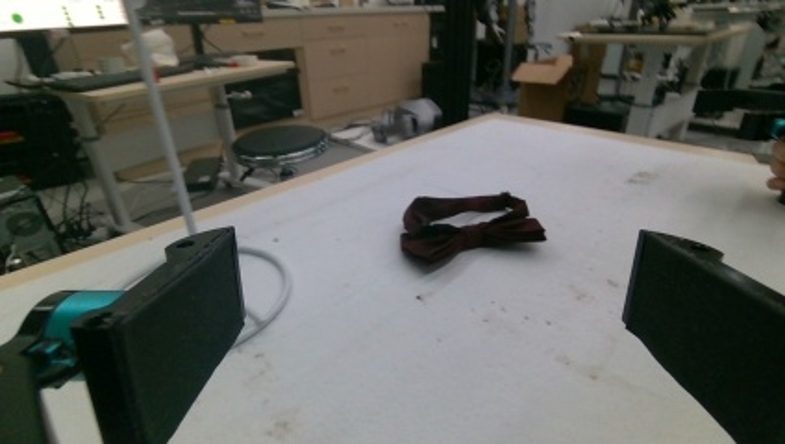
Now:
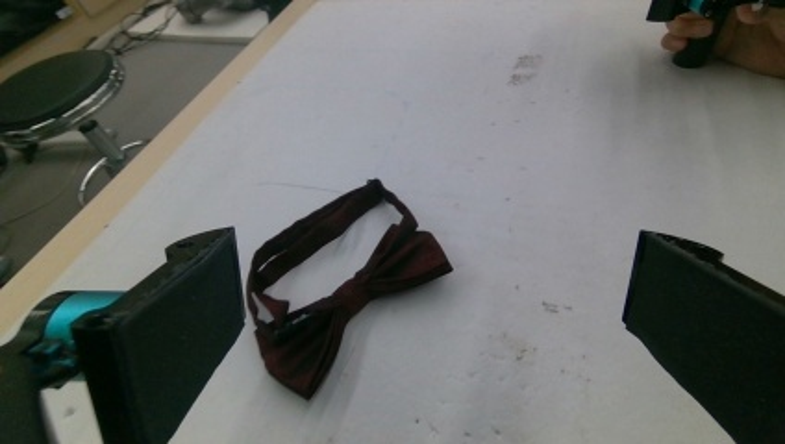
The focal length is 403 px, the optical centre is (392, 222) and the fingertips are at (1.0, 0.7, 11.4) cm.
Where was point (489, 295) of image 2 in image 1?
[569, 266]
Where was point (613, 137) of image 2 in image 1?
[703, 224]
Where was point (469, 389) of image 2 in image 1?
[536, 300]
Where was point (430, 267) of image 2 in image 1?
[532, 229]
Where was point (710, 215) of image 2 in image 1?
[774, 278]
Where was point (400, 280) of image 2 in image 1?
[510, 232]
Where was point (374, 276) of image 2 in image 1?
[492, 227]
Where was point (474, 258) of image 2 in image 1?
[564, 249]
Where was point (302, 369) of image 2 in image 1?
[427, 252]
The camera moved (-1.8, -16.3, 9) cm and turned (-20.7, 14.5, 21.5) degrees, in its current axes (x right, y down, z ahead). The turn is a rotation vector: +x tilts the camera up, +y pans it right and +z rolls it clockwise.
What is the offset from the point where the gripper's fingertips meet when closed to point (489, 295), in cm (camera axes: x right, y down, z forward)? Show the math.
Match in image 1: (569, 266)
Lens distortion: small
With the camera's turn undone = (569, 266) rotated by (20.7, -14.5, -21.5) degrees = (441, 74)
Parallax in y = 74 - 295 = -221 px
Pixels from centre = 74 - 222 = -148 px
Depth = (focal length * move down - pixels from centre * move ahead) / parallax = (403 * (-16.3) - (-148) * 9) / (-221) = (-6568.9 - (-1332)) / (-221) = -5236.9 / (-221) = 23.7 cm
Right of the camera = (x - centre x) * depth / focal length = (489 - 392) * 23.7 / 403 = 5.7 cm
Down from the camera = (y - centre y) * depth / focal length = (295 - 222) * 23.7 / 403 = 4.3 cm
From the fingertips = (right, down, depth) - fingertips = (5.7, 4.3, 23.7) - (1.0, 0.7, 11.4) = (4.7, 3.6, 12.3) cm
Between the fingers? no
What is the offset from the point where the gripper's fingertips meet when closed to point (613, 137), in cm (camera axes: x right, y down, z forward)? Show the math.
Match in image 1: (703, 224)
Lens distortion: small
With the camera's turn undone = (703, 224) rotated by (20.7, -14.5, -21.5) degrees = (543, -10)
Parallax in y = -10 - 137 = -147 px
Pixels from centre = -10 - 222 = -232 px
Depth = (focal length * move down - pixels from centre * move ahead) / parallax = (403 * (-16.3) - (-232) * 9) / (-147) = (-6568.9 - (-2088)) / (-147) = -4480.9 / (-147) = 30.5 cm
Right of the camera ~ 16.9 cm
Down from the camera ~ -6.4 cm
From the fingertips = (right, down, depth) - fingertips = (16.9, -6.4, 30.5) - (1.0, 0.7, 11.4) = (15.9, -7.1, 19.1) cm
Between the fingers? no
